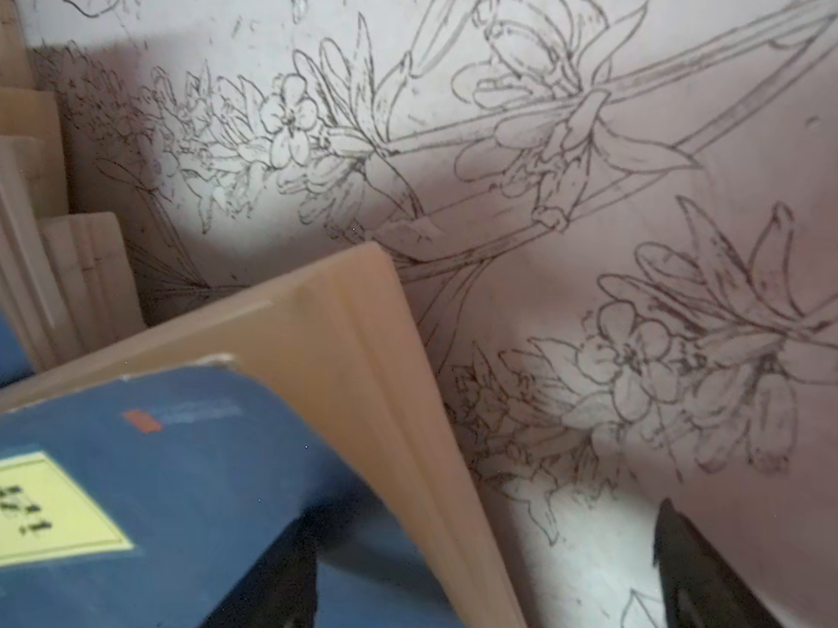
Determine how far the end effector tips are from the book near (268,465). 4.1 cm
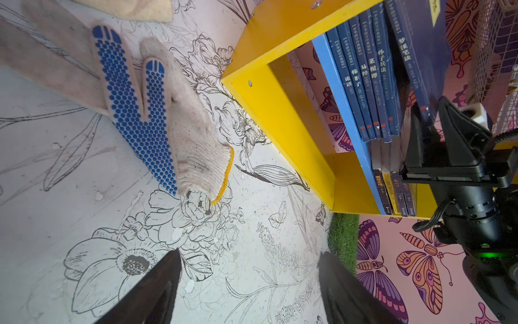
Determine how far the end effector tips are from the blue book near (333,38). 20.8 cm
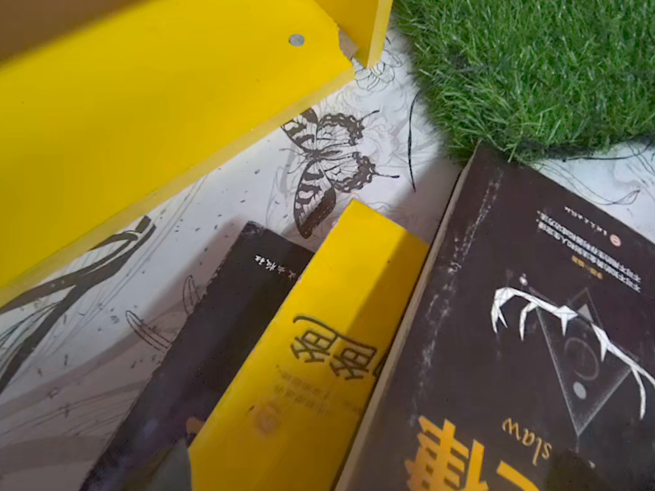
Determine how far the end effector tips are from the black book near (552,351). 11.2 cm
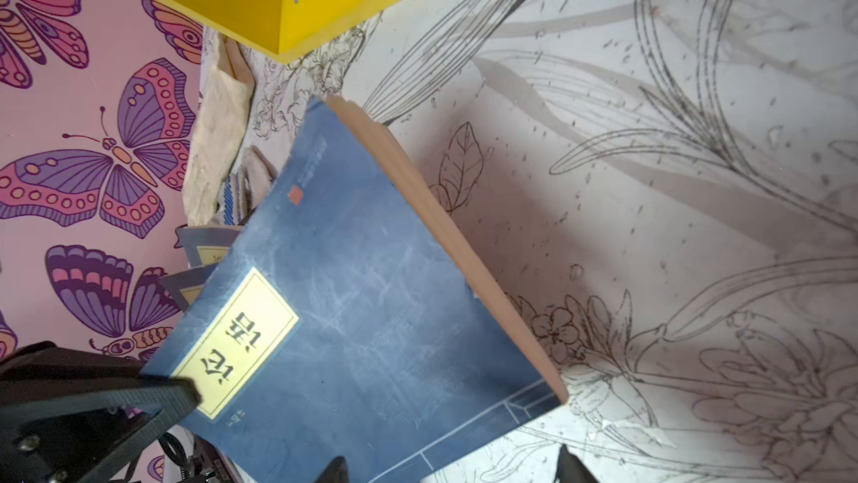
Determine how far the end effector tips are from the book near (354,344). 7.1 cm
